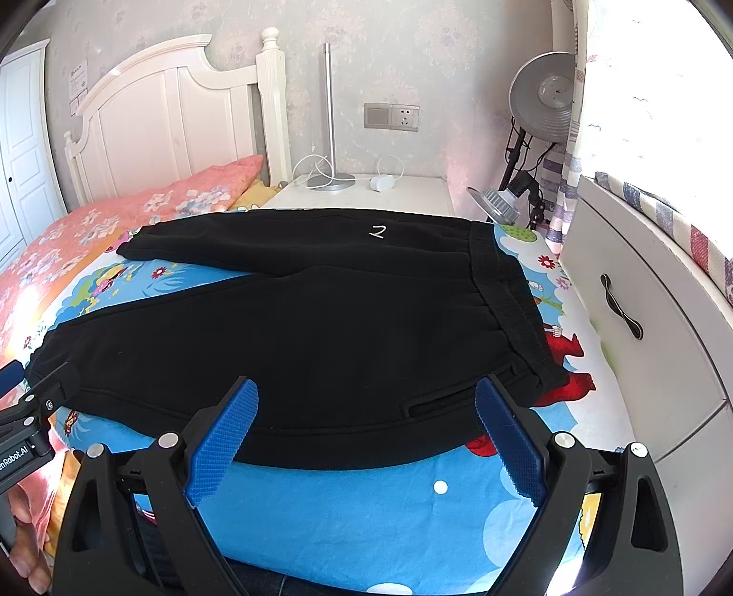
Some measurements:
camera proximity the hip pocket slit located at (461, 399) vs the spot at pixel (416, 90): The hip pocket slit located at (461, 399)
closer to viewer the white nightstand located at (366, 195) vs the blue cartoon blanket located at (390, 498): The blue cartoon blanket
camera-to-spot at pixel (362, 538) distance: 0.181 m
measured depth of the fan located at (541, 96): 0.507 m
